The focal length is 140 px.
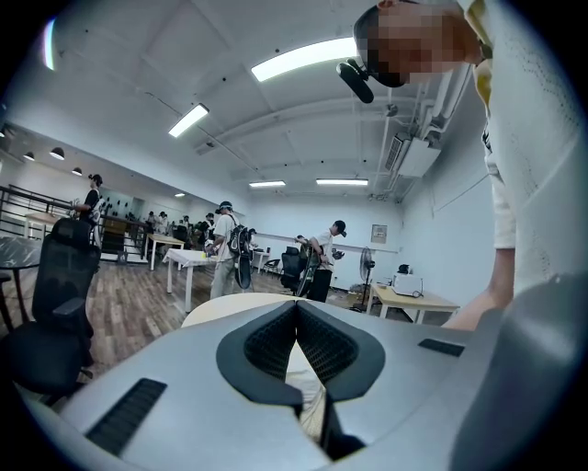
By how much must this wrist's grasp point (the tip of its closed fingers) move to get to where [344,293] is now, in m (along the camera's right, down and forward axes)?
(1.708, 2.030, 4.305)

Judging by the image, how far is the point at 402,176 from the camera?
121.07 inches

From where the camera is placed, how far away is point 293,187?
578.7 cm

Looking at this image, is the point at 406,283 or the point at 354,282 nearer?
the point at 406,283

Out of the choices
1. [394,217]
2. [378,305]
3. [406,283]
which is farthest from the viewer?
[394,217]

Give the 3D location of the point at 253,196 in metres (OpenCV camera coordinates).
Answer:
(-2.229, -2.018, 7.177)

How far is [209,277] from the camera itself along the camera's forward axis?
3.66 metres

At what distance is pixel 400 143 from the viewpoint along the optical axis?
5.959 feet

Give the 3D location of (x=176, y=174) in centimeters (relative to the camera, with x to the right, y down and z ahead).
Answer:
(-393.0, -199.0, 359.7)

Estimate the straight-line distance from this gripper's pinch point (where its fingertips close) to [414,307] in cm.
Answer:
203.0

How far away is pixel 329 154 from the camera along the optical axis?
3.53 metres

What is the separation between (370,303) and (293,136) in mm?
4257

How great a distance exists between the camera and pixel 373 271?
4434 millimetres

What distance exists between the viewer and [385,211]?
4514 millimetres

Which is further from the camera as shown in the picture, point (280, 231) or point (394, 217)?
point (280, 231)

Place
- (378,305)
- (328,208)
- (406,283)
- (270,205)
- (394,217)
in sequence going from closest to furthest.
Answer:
(406,283) → (378,305) → (394,217) → (328,208) → (270,205)

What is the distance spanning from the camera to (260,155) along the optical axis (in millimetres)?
4168

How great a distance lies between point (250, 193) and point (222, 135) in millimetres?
3863

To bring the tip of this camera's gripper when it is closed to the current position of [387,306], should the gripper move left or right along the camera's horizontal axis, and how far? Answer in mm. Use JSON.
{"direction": "right", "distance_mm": 1129}

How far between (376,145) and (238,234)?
362.4 centimetres

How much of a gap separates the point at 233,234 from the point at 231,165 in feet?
14.72

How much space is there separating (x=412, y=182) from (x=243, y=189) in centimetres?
686.5

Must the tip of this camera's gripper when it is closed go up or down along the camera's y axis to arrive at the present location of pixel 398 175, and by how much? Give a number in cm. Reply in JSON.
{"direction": "up", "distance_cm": 156.0}

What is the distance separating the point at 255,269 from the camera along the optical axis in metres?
6.20

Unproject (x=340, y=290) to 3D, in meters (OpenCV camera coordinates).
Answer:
(1.702, 2.095, 4.777)

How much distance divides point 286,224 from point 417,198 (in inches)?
194.97

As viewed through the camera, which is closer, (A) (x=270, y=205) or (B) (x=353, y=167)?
(B) (x=353, y=167)
